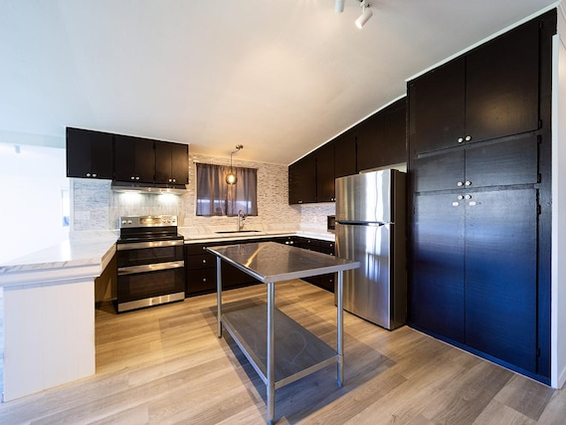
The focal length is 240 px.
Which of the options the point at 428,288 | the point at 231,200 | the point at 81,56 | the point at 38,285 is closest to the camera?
the point at 38,285

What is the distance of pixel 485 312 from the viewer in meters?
2.07

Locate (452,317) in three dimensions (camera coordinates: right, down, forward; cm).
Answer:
(157, 98, 229)

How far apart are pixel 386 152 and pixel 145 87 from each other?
2898 millimetres

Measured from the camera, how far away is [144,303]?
2.96 meters

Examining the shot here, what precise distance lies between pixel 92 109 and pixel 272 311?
9.57 ft

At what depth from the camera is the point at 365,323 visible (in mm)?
2686

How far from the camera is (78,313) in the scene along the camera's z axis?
5.54 feet

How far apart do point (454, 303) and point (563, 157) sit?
1.40 meters

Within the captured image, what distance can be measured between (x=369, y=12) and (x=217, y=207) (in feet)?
11.1

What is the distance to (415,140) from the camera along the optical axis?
102 inches

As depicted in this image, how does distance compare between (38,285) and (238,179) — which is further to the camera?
(238,179)

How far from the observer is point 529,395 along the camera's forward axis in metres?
1.68

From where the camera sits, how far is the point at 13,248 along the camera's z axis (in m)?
4.82

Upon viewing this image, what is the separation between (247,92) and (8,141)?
307 cm

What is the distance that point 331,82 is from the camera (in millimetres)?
2600

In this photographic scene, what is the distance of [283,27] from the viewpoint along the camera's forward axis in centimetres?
188

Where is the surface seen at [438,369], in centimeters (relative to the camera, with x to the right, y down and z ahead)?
(122, 124, 192)

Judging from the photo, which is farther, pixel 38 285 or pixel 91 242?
pixel 91 242

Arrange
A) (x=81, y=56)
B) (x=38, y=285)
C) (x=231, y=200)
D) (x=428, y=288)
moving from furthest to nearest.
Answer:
1. (x=231, y=200)
2. (x=428, y=288)
3. (x=81, y=56)
4. (x=38, y=285)

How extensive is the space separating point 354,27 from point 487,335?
9.10 ft

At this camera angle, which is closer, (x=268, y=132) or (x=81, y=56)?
(x=81, y=56)

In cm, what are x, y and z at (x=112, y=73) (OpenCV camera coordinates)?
(-156, -127, 208)
